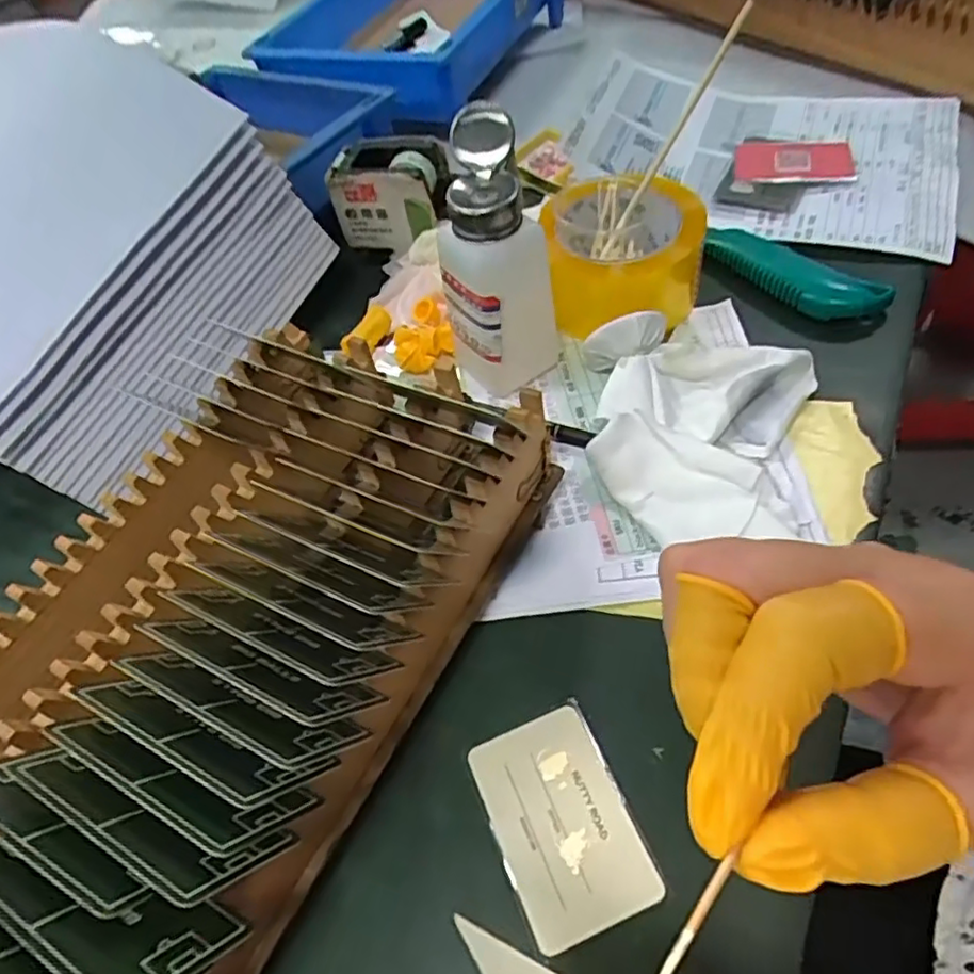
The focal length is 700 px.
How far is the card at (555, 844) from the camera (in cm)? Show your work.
Edges: (512, 729), (607, 929)
Physical span ≈ 9.4 cm
Apparent span = sqrt((607 - 512)^2 + (929 - 729)^2) = 221 px
Depth = focal length * physical span / apparent span = 700 * 9.4 / 221 = 29.8 cm
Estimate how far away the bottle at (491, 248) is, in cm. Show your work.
Edges: (470, 102), (513, 393)
Physical span ≈ 16.9 cm
Apparent span = sqrt((513 - 470)^2 + (393 - 102)^2) = 294 px
Depth = focal length * physical span / apparent span = 700 * 16.9 / 294 = 40.2 cm
